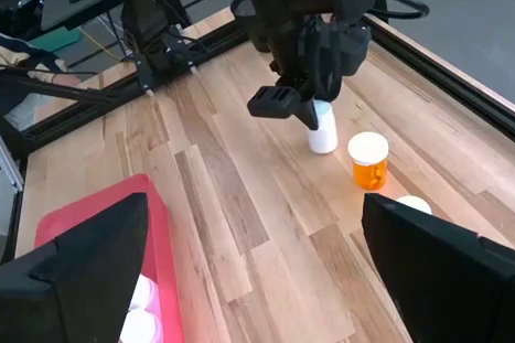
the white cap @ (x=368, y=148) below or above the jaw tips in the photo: above
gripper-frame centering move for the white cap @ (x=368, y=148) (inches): right 6.1 / down 3.7
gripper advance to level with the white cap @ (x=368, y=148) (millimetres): 294
